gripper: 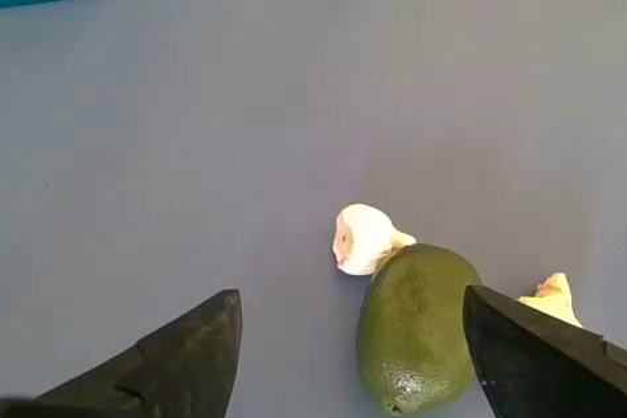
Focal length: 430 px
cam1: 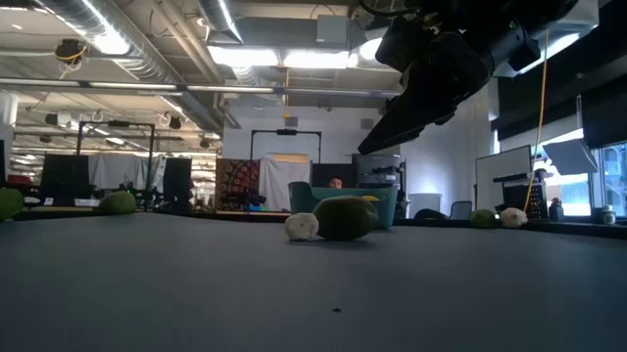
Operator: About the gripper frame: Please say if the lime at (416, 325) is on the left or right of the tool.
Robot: right
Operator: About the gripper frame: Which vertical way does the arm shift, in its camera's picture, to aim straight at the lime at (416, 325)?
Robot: down
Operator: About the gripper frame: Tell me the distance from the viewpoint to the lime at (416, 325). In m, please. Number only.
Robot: 0.157
